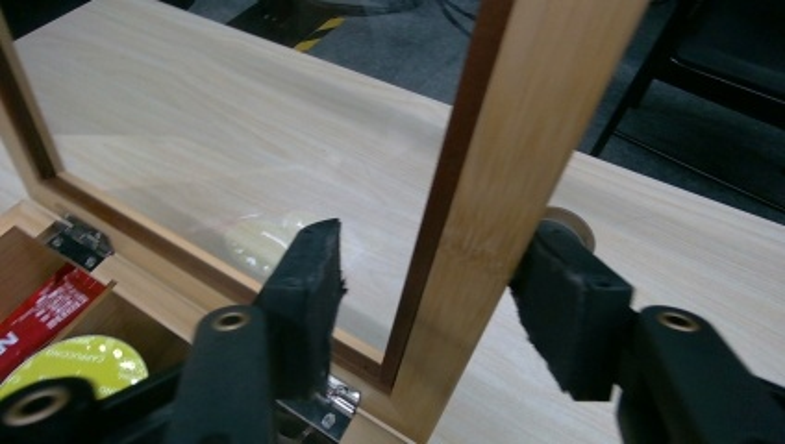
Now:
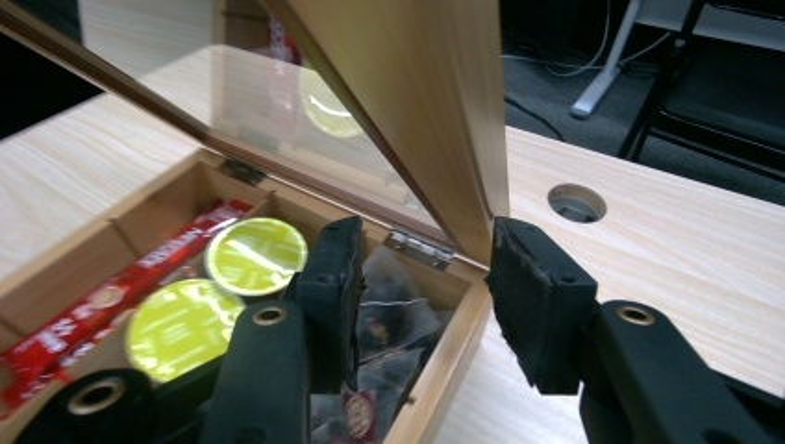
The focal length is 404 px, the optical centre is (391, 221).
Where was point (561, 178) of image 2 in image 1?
hidden
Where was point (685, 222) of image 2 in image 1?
[693, 266]
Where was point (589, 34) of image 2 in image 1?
out of view
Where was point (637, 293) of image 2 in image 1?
hidden
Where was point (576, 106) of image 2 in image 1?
hidden
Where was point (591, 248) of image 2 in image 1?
hidden
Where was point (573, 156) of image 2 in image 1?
hidden
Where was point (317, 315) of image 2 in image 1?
on the gripper
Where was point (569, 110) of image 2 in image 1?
hidden
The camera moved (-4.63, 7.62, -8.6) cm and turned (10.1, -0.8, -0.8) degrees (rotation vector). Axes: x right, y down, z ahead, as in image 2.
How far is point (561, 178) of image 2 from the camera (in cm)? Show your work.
Match in image 1: hidden, so can't triangulate
Depth by eye ≈ 37.7 cm
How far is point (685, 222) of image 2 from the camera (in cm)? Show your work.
Match in image 1: (693, 266)
Lens distortion: small
Corrected for the turn = (693, 266) rotated by (-10.1, 0.8, 0.8) degrees = (712, 346)
Shift in y = 346 - 222 = 124 px
Pixels from centre = 346 - 221 = 125 px
Depth = (focal length × move down - pixels from centre × move ahead) / shift = (404 × 7.62 - 125 × (-8.6)) / 124 = (3078.48 - (-1075)) / 124 = 4153.48 / 124 = 33.5 cm
